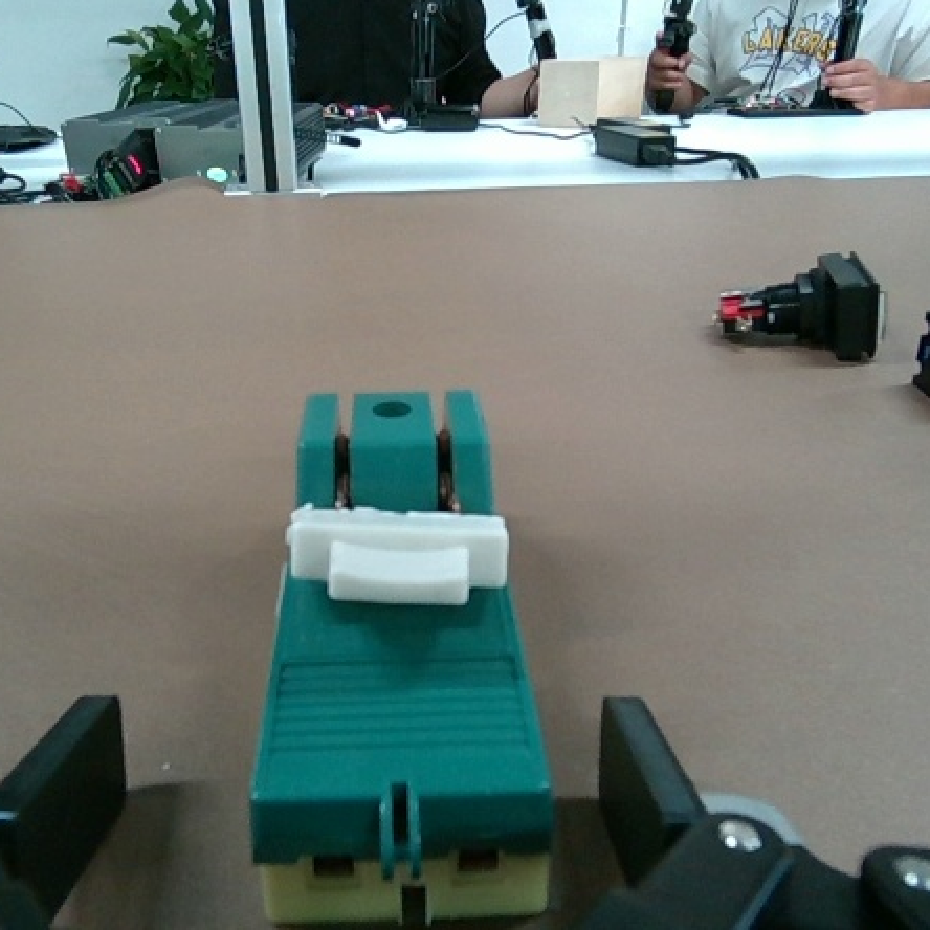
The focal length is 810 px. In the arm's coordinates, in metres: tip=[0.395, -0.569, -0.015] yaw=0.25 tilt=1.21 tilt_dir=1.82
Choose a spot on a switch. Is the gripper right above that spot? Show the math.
Switch: pixel (399, 690)
Where the gripper would land: (361, 743)
Gap right in the image: about 0.009 m
Gap up in the image: about -0.021 m (as if seen from straight overhead; perspective puts the point's pixel above the landing spot)
Image right, in the arm's axes = (cos(yaw), sin(yaw)) = (cos(0.25), sin(0.25)) = (0.969, 0.247)
Image up, in the arm's axes = (-sin(yaw), cos(yaw)) = (-0.247, 0.969)
Move = gap right * image right + gap up * image up = 0.009 * (0.969, 0.247) + (-0.021) * (-0.247, 0.969) = (0.014, -0.018) m
Goal = tip + move = (0.395, -0.569) + (0.014, -0.018) = (0.409, -0.587) m
Distance to move = sqrt(0.014^2 + (-0.018)^2) = 0.023 m
Lined up (within 0.02 m)? 0.023 >= 0.02, so no
